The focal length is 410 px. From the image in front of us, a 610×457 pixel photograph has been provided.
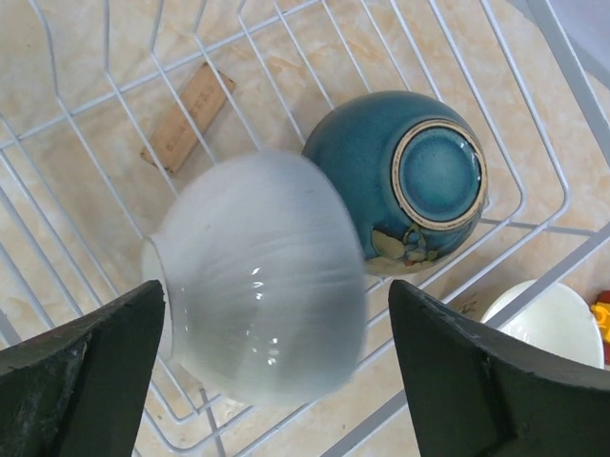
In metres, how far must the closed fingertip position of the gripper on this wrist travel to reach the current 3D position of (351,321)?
0.032

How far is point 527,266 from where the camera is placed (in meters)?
0.362

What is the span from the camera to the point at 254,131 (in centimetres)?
29.0

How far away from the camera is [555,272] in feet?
0.742

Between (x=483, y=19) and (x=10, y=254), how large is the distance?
0.401 m

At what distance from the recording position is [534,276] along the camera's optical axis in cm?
36.4

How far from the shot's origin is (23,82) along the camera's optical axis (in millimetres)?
245

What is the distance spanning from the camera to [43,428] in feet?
0.232

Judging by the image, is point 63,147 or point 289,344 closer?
point 289,344

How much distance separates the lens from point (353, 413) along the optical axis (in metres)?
0.307

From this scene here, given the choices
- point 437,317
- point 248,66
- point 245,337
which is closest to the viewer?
point 437,317

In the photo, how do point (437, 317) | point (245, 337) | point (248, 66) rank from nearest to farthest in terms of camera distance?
point (437, 317), point (245, 337), point (248, 66)

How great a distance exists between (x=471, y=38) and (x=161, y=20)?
0.821ft

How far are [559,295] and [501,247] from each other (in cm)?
6.7

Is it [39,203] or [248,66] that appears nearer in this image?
[39,203]

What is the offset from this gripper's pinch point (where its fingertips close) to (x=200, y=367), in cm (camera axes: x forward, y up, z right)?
(0.3, -3.0, -2.9)

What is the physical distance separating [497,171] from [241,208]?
0.279 meters

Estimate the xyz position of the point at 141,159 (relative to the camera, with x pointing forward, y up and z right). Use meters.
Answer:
(0.265, 0.045, -0.107)

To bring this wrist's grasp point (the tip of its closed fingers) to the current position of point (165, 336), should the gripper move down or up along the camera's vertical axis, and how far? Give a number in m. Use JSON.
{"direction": "down", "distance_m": 0.021}

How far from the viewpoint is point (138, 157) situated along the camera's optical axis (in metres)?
0.265

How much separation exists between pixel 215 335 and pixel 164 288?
2.9 cm

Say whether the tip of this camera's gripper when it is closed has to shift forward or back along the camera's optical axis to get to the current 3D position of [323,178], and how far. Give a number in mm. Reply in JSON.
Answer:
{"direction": "forward", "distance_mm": 28}

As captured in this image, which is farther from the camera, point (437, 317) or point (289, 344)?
point (289, 344)

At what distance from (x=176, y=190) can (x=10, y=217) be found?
0.100 metres

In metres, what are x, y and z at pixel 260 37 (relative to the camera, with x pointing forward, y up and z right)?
(0.293, 0.136, -0.032)

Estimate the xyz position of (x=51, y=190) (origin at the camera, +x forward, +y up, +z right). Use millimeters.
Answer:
(247, 23, -157)

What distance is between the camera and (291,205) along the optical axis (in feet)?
0.508
